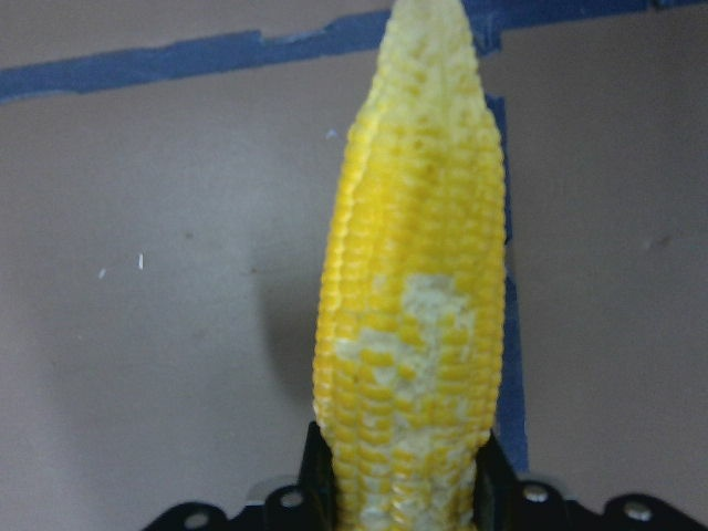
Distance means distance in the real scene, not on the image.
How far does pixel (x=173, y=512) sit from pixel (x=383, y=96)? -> Estimated: 3.9in.
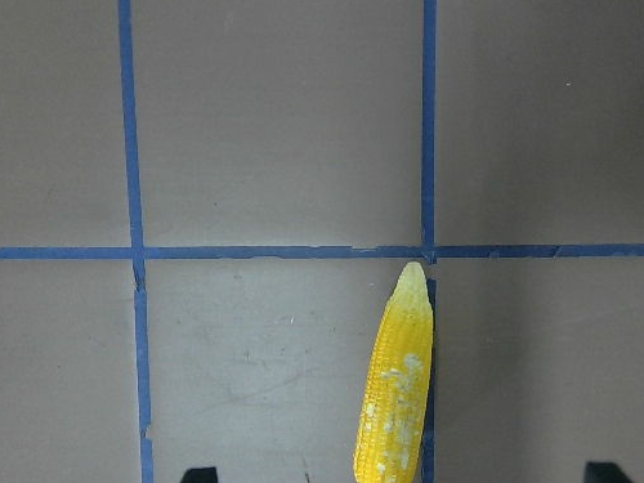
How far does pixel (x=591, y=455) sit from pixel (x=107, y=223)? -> Estimated: 17.7in.
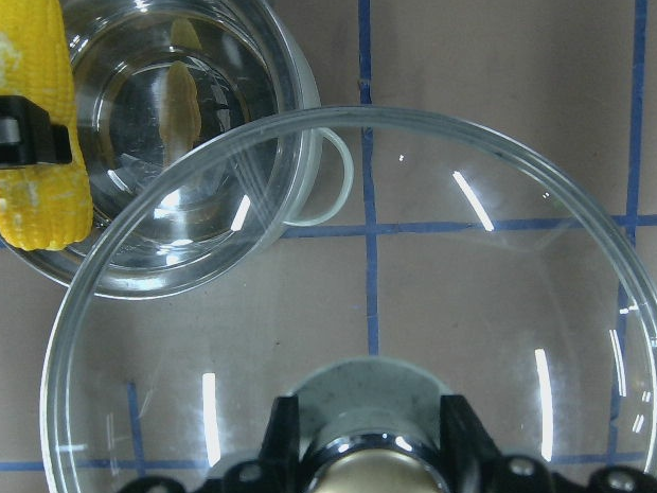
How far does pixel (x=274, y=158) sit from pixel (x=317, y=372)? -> Estimated: 8.0in.
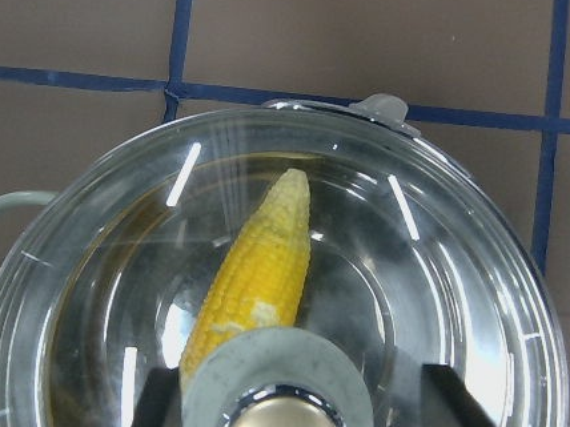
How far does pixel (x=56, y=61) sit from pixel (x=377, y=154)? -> Estimated: 9.1in.
